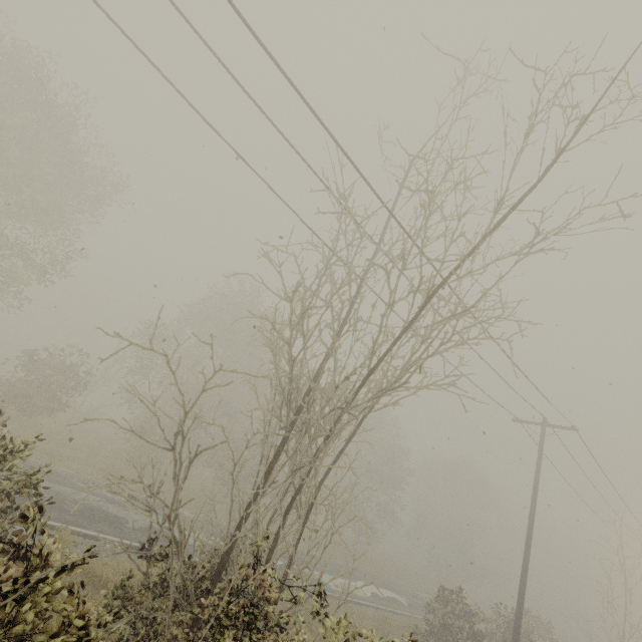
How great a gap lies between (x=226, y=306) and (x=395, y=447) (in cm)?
2679

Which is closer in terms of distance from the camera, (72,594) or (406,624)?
(72,594)

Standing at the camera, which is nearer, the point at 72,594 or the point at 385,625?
the point at 72,594

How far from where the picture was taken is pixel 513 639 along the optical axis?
523 inches

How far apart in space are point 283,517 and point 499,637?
19972 millimetres

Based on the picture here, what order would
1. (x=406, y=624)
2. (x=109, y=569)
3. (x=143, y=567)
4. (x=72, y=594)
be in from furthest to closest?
(x=406, y=624), (x=143, y=567), (x=109, y=569), (x=72, y=594)

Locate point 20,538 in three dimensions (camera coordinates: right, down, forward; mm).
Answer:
(-3501, 2531, 3740)

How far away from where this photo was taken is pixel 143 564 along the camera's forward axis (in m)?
10.9

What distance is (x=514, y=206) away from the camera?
5324 millimetres

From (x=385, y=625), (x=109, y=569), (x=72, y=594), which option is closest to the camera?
(x=72, y=594)

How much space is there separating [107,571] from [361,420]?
27.0ft

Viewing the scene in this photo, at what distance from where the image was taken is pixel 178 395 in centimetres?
2662

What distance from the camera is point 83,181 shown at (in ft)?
72.4

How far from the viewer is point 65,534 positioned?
932cm

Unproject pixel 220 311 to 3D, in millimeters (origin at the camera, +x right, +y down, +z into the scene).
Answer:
(-9284, -878, 29562)

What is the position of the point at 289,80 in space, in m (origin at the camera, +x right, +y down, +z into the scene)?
(-0.58, -4.44, 5.93)

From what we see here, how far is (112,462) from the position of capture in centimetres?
2248

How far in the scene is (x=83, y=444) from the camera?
76.1 feet

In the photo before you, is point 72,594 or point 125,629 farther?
point 125,629
